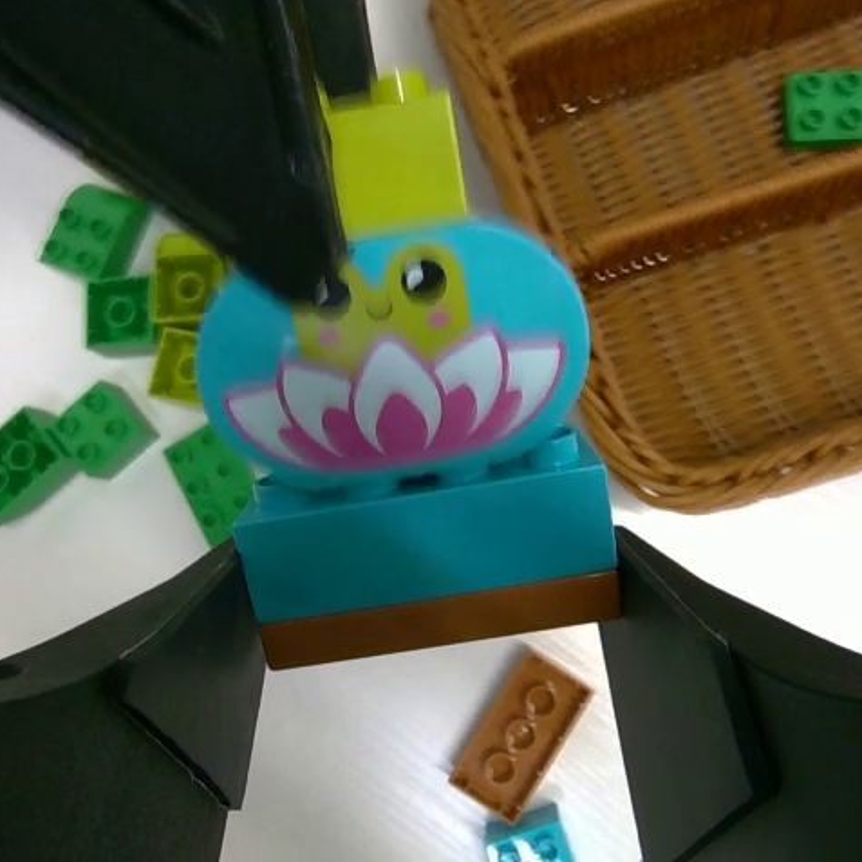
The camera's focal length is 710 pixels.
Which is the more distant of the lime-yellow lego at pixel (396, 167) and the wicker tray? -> the wicker tray
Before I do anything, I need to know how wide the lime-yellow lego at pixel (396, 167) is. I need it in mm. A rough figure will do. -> 18 mm
